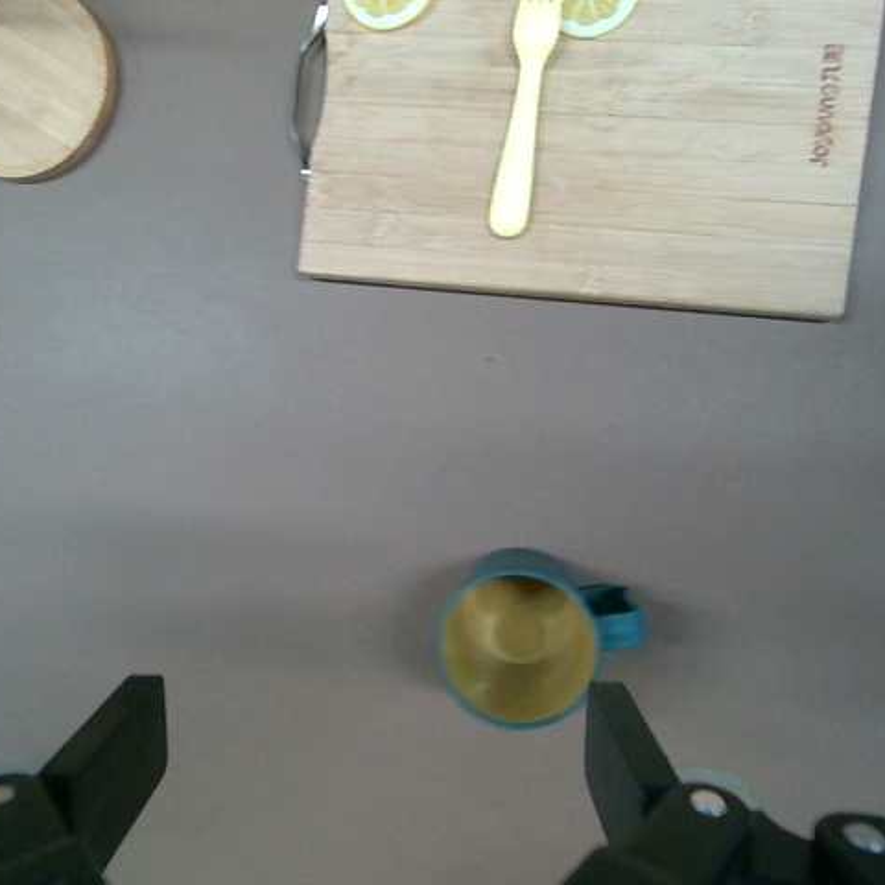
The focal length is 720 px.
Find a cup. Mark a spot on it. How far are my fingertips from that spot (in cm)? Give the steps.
Where the fingertips would meet: at (377, 720), depth ≈ 16.4 cm
Cup: at (524, 635), depth ≈ 44.5 cm
Forward = object depth - fingertip depth = 44.5 - 16.4 = 28.1 cm
Right of the fingertips ≈ 7.4 cm
Down from the fingertips ≈ 5.3 cm
Distance = sqrt(forward^2 + right^2 + down^2) = sqrt(28.1^2 + 7.4^2 + 5.3^2) = 29.5 cm
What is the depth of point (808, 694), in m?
0.43
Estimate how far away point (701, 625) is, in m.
0.44
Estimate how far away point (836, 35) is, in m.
0.41
